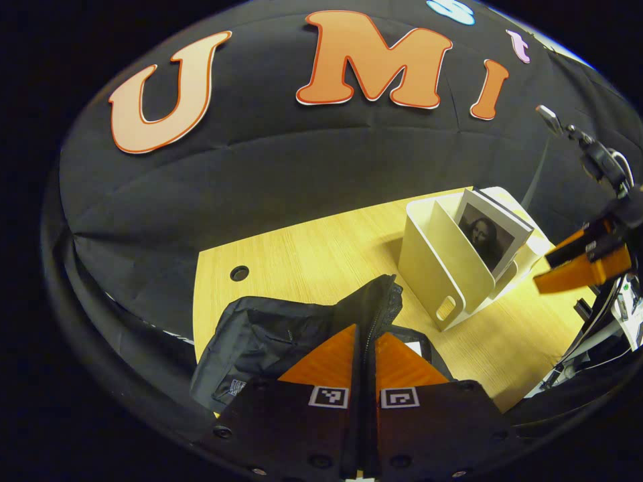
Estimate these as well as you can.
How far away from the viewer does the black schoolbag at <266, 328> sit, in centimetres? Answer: Around 37.6 centimetres
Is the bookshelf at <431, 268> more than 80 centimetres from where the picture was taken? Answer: No
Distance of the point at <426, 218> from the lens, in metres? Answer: Around 0.455 metres
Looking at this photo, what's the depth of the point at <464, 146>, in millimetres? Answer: Around 559 millimetres
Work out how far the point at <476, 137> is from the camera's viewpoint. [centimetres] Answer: Around 52.8 centimetres
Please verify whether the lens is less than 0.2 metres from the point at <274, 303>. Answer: No
